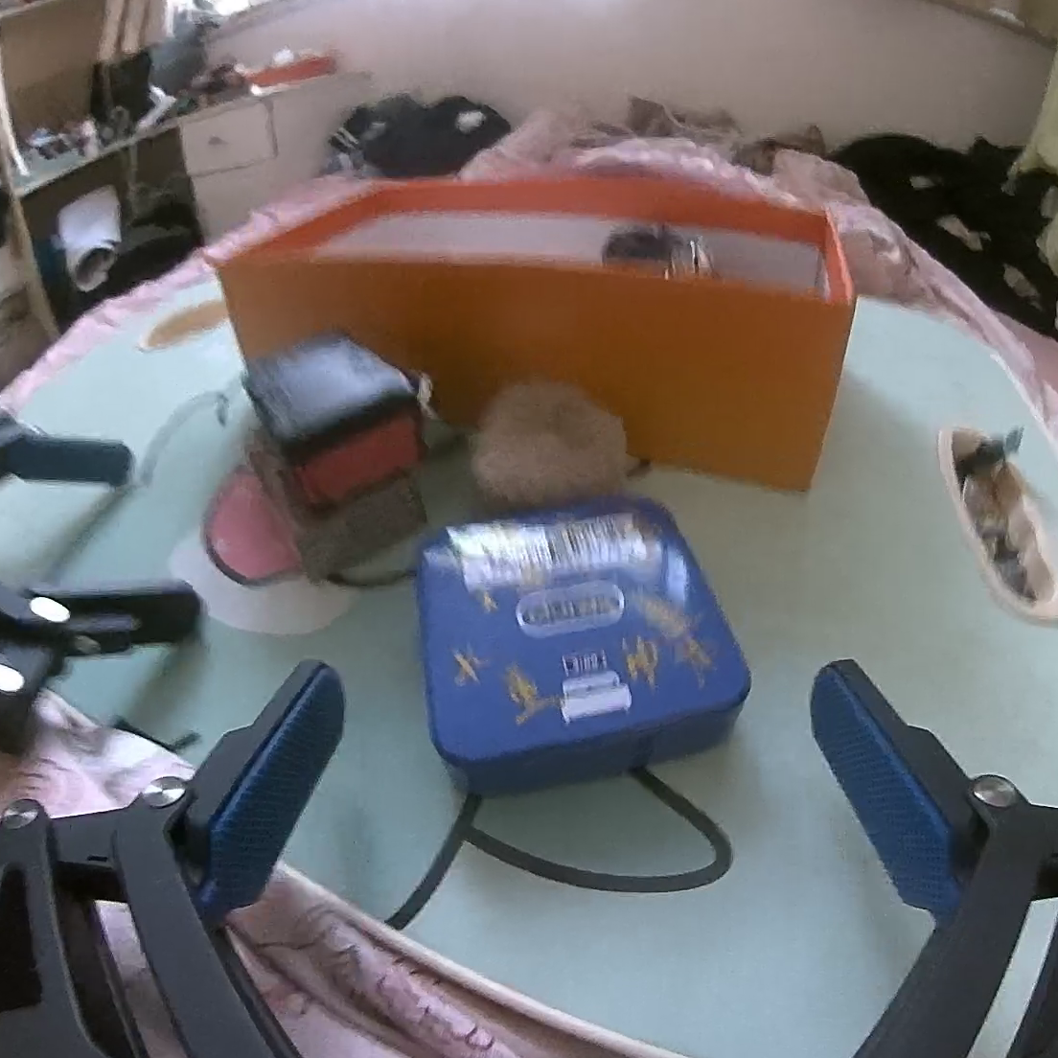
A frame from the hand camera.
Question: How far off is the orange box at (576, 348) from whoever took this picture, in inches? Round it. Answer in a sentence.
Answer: Measured from the camera, the orange box at (576, 348) is 7 in away.

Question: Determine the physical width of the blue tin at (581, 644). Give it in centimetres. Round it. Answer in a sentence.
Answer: From the image, the width of the blue tin at (581, 644) is estimated at 6 cm.

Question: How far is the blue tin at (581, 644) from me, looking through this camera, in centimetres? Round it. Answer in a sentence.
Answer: From the lens, the blue tin at (581, 644) is about 12 cm away.

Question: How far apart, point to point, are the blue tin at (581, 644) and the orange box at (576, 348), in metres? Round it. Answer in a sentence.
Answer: Measured in 3D, the distance from the blue tin at (581, 644) to the orange box at (576, 348) is 0.09 m.

